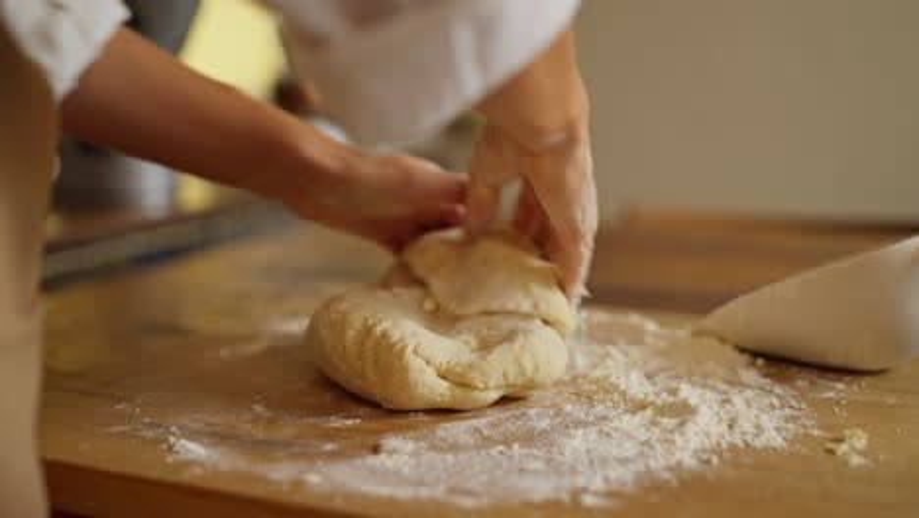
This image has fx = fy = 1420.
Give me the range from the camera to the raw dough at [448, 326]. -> approximately 101.1 cm
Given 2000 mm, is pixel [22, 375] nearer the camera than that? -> yes
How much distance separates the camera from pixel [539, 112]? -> approximately 82.0 cm
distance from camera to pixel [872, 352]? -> approximately 101.2 cm
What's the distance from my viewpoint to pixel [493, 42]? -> approximately 71.9 cm
